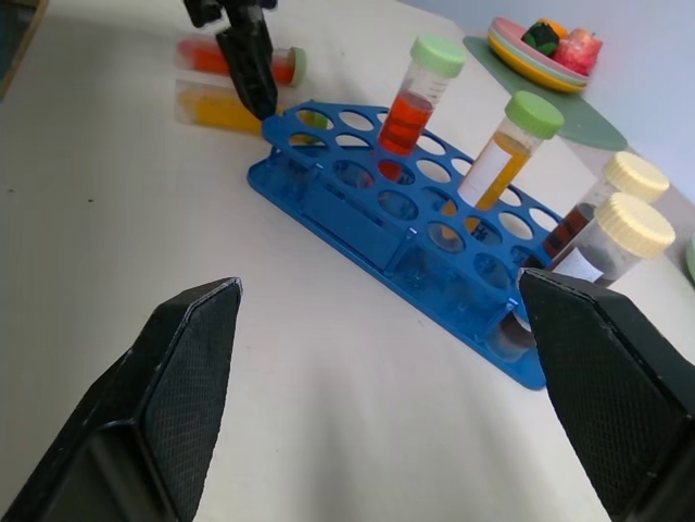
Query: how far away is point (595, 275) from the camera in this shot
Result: 8.3 inches
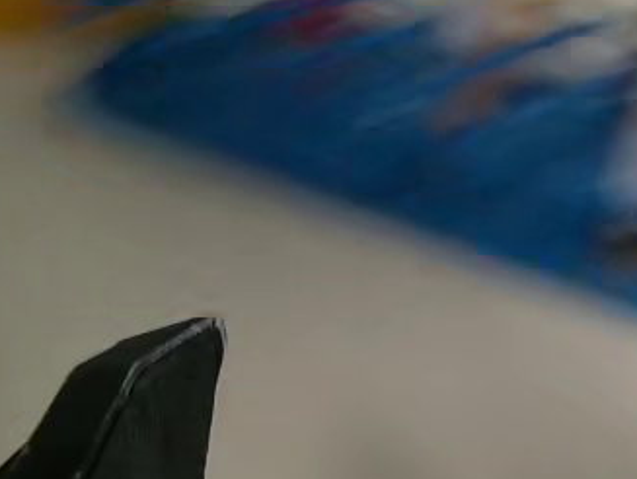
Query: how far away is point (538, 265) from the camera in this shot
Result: 10.2 inches
